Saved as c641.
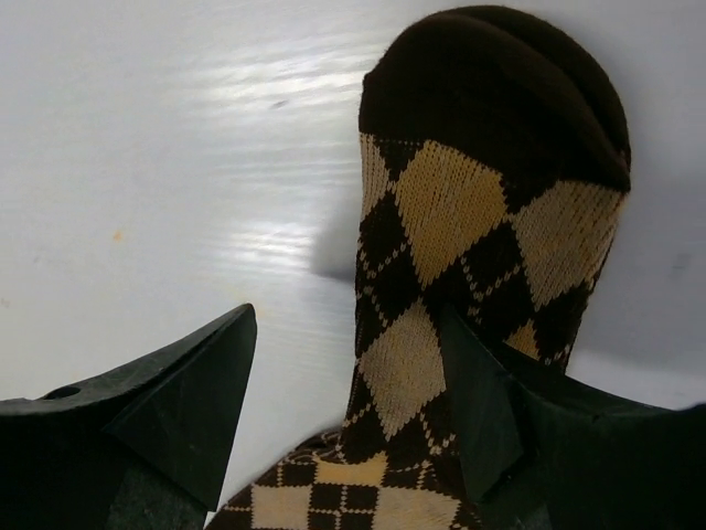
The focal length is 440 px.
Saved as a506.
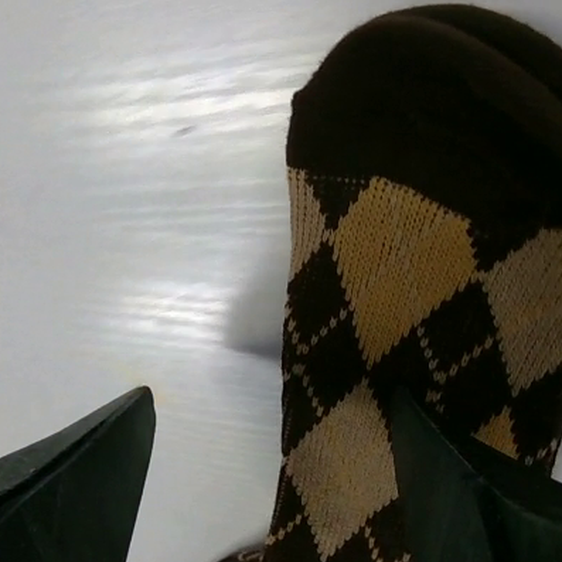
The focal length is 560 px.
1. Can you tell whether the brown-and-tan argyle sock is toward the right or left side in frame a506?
right
